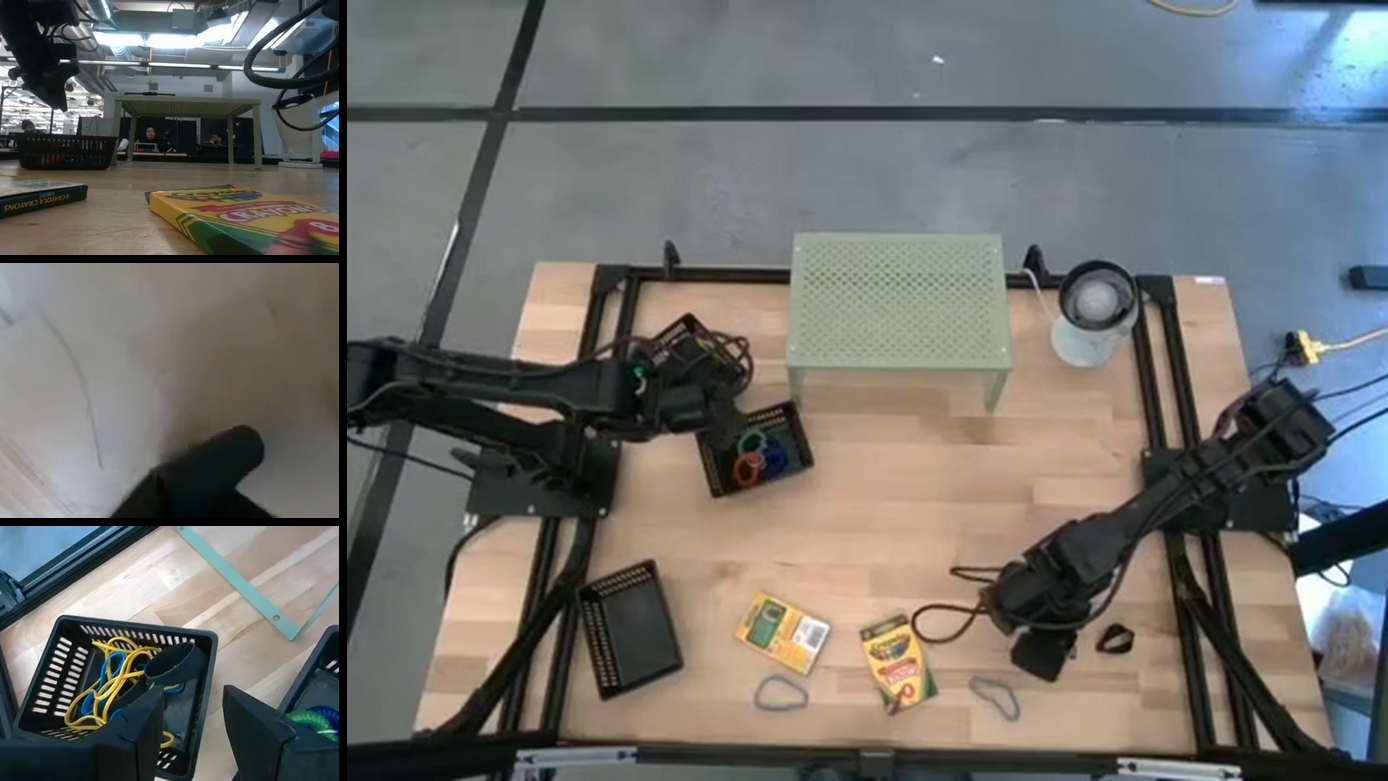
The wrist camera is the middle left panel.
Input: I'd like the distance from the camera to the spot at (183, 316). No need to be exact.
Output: Estimated at 81 millimetres.
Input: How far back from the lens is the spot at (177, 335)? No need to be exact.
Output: Approximately 83 millimetres.
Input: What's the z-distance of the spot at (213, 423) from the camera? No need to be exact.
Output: I'd estimate 94 millimetres.
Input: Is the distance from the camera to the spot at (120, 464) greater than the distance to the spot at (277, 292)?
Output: yes
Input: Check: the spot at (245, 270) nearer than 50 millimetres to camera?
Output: no
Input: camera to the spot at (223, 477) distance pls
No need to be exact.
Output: Close to 91 millimetres.
